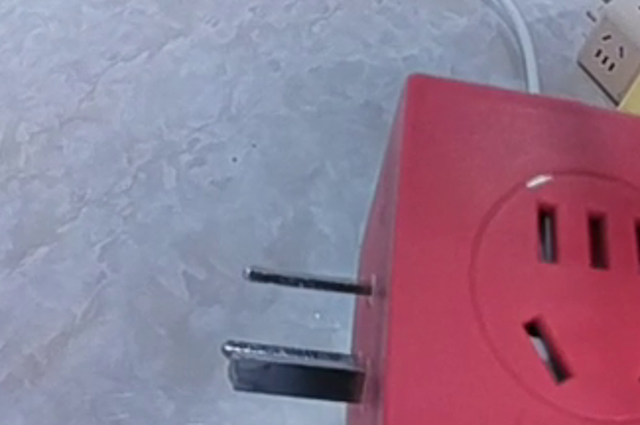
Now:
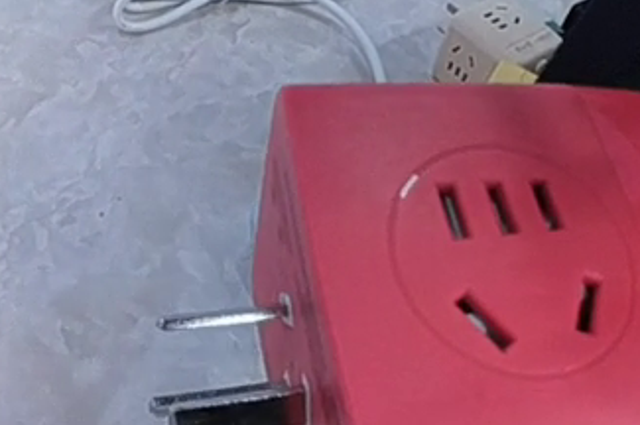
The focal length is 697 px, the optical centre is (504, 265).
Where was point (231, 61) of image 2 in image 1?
[376, 21]
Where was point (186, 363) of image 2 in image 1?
[311, 322]
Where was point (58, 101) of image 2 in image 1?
[194, 39]
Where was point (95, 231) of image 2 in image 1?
[226, 176]
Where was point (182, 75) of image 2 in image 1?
[325, 29]
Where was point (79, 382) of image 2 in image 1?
[197, 329]
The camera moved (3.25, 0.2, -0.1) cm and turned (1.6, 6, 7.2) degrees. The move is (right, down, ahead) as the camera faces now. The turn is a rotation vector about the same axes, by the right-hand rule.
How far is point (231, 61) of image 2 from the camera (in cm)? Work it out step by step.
In image 1: (376, 21)
Lens distortion: too large to triangulate
Estimated depth ≈ 40.2 cm
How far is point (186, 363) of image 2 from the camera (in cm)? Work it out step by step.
In image 1: (311, 322)
Lens distortion: too large to triangulate
Estimated depth ≈ 29.9 cm
